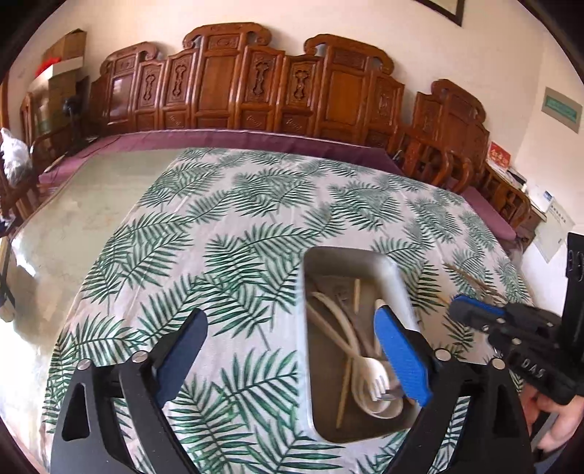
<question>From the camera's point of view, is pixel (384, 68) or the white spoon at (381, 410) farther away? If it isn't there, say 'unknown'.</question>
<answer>Pixel (384, 68).</answer>
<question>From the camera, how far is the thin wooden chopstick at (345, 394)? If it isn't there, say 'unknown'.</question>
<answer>0.188 metres.</answer>
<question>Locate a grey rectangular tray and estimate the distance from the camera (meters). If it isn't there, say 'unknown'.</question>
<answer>(301, 328), 0.197 metres</answer>
